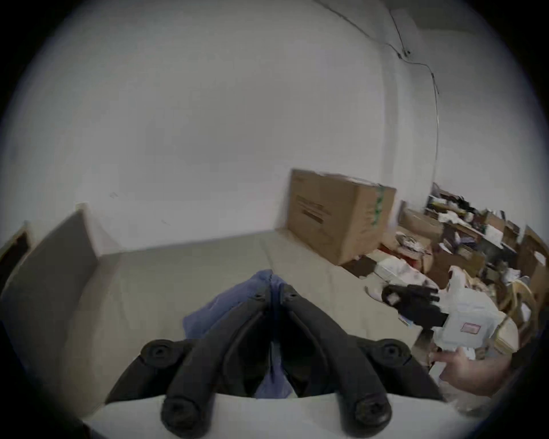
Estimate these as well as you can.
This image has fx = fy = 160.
> how about pixel (x=371, y=234), is it farther than 2000 mm from the camera
A. No
B. Yes
A.
> How far is pixel (x=417, y=228) away from pixel (x=263, y=268)?
A. 3347 mm
B. 7222 mm
C. 1551 mm
D. 719 mm
C.
> What's the depth of pixel (x=262, y=168) in this frame?
A. 1099 mm
B. 547 mm
C. 272 mm
D. 135 mm
A.
> Quick one: depth of pixel (x=263, y=268)?
A. 836 mm
B. 1227 mm
A.
> Which object, pixel (x=417, y=228) or pixel (x=292, y=89), has more distance to the camera?
A. pixel (x=292, y=89)
B. pixel (x=417, y=228)
B.
> Pixel (x=299, y=260) — depth?
A. 931 mm
B. 1473 mm
A.
